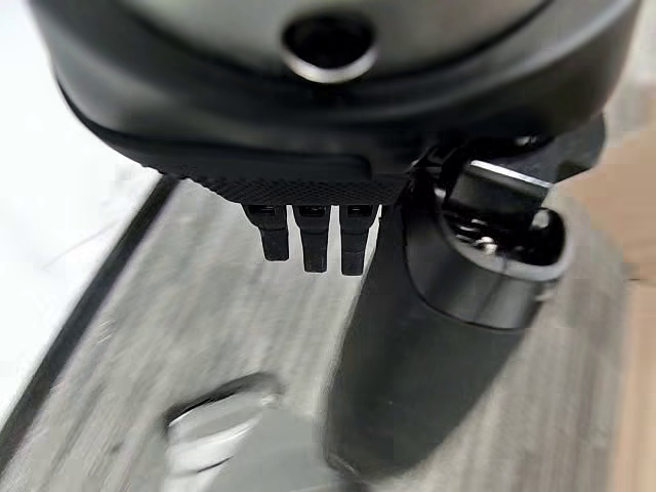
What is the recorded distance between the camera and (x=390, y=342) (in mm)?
71

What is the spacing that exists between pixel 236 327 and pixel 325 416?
493 millimetres

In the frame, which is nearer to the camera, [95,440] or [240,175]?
[240,175]

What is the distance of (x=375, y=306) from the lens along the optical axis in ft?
0.239

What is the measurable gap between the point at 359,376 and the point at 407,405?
0.53 inches

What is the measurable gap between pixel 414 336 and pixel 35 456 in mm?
634

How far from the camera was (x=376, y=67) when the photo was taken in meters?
0.046

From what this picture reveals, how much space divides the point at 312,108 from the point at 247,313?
0.554 m

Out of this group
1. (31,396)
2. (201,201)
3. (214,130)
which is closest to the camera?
(214,130)

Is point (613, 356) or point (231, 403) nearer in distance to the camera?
point (231, 403)

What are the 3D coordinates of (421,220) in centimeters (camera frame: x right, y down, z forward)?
(1.5, -0.7, 6.0)

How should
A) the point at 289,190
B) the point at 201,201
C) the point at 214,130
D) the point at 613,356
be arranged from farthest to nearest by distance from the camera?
the point at 613,356, the point at 201,201, the point at 289,190, the point at 214,130

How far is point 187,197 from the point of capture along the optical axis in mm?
576

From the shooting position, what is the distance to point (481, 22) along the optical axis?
39mm

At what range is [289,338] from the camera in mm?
577

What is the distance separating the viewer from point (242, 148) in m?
0.056

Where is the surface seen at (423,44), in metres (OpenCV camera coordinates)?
(0.011, -0.029, 0.043)

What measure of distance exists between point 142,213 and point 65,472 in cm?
39.1

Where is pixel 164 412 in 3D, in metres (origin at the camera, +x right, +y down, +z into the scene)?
(-0.280, 0.241, 0.489)

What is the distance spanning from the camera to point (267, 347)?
0.560 m

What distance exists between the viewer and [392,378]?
74 millimetres

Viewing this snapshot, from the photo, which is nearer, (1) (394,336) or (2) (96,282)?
(1) (394,336)

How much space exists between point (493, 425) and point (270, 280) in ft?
1.846
